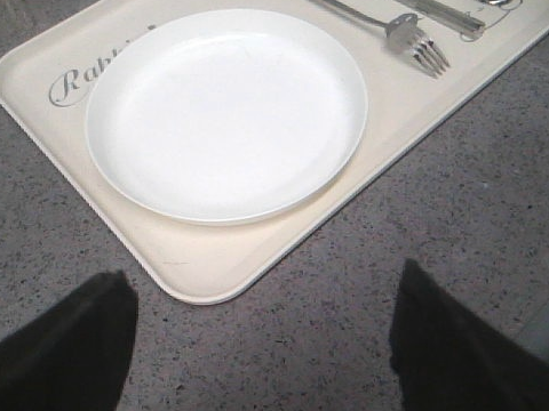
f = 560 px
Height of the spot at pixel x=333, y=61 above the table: 15 millimeters
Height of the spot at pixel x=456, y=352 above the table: 198 millimeters
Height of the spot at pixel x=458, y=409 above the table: 195 millimeters
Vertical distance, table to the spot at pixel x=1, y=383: 217 millimeters
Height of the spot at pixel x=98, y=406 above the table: 187 millimeters
